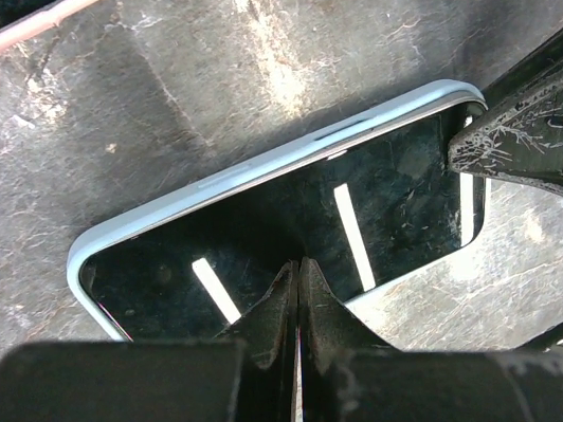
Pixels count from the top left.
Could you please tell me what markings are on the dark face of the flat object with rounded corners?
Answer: Straight white strips
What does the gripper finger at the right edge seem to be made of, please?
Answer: It seems to be made of plastic or rubber.
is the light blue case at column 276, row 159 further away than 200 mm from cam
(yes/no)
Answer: No.
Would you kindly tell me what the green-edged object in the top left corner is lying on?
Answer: The edge of the object in the top left corner is pink, not green, and it is lying on a mottled grey surface.
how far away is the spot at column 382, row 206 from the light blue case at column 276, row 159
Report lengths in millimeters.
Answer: 45 mm.
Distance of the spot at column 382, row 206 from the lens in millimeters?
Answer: 150 mm.
